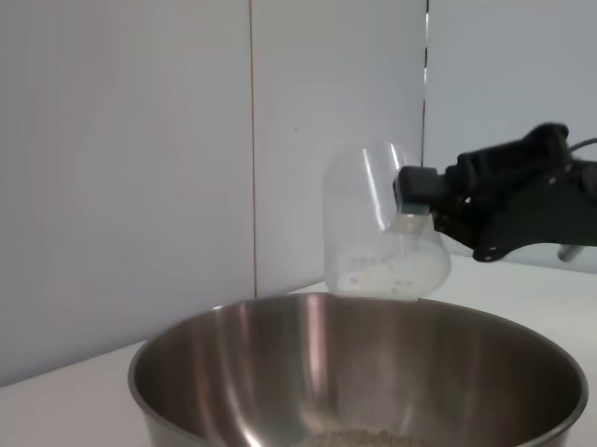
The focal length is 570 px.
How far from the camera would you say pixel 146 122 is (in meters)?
0.543

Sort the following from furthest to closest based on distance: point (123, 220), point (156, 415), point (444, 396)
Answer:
point (123, 220) > point (444, 396) > point (156, 415)

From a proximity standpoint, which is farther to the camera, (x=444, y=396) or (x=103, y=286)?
(x=103, y=286)

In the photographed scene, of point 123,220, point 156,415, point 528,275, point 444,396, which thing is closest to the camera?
point 156,415

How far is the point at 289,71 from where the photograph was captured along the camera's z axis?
0.681m

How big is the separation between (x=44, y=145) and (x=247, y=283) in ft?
0.923

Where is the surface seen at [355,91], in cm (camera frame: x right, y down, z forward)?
(8.7, -18.5, 78.3)

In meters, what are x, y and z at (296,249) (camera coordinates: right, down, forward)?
(0.005, 0.030, 0.726)

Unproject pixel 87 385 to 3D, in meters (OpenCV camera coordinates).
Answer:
(-0.166, 0.130, 0.465)

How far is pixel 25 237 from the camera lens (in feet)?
1.548

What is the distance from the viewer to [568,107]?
0.782m

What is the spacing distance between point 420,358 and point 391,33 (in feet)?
1.973

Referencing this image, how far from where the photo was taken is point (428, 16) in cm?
90.2

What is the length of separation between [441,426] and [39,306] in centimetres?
34.2

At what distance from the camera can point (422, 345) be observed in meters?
0.356

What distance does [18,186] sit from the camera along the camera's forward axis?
0.462 metres

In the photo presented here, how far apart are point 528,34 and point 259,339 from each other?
0.663m

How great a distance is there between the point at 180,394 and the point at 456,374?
16.0 centimetres

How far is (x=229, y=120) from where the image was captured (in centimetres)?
62.1

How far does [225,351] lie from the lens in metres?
0.339

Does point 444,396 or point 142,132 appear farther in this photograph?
point 142,132

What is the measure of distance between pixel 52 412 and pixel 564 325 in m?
0.485

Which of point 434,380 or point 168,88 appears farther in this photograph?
point 168,88
